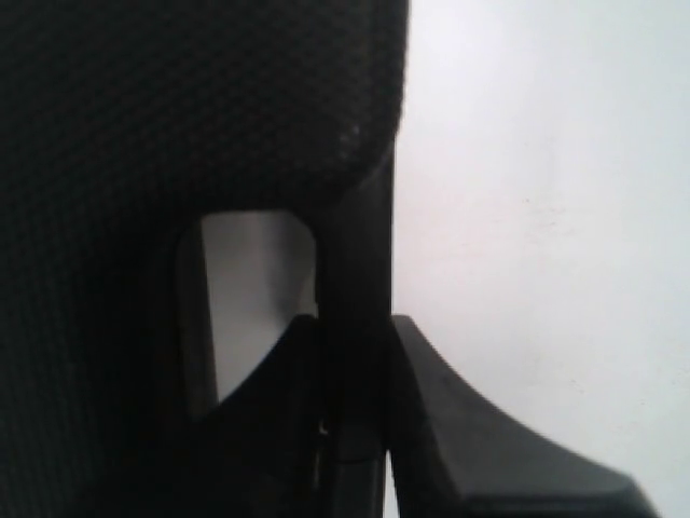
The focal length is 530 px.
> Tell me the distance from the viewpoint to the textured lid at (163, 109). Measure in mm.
71 millimetres
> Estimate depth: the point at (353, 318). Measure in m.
0.098 metres
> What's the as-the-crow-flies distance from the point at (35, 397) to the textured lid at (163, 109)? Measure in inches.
1.9 inches
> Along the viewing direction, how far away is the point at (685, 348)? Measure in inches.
6.3 inches
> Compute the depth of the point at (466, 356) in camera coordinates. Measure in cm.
15.2 centimetres
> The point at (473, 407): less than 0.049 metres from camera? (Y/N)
N
